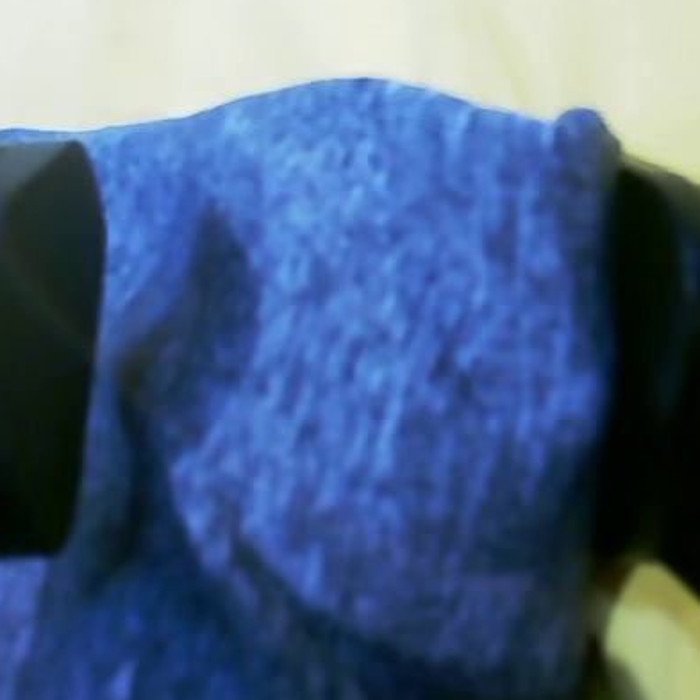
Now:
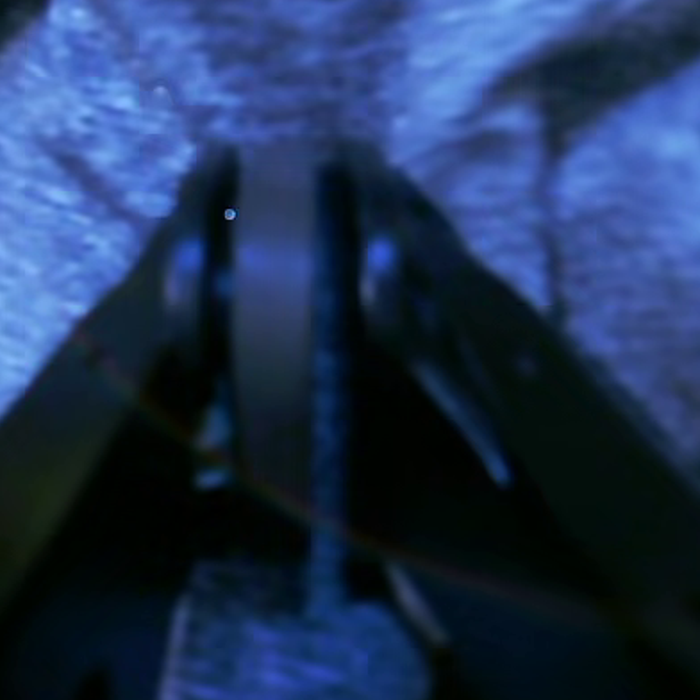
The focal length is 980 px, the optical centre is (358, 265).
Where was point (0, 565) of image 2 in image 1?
on the gripper
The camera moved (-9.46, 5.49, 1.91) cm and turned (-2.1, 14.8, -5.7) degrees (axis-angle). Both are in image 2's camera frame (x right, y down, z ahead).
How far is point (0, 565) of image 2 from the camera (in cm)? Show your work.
Same point in image 1: it moves with the camera, so can't triangulate
Depth by eye ≈ 6.1 cm
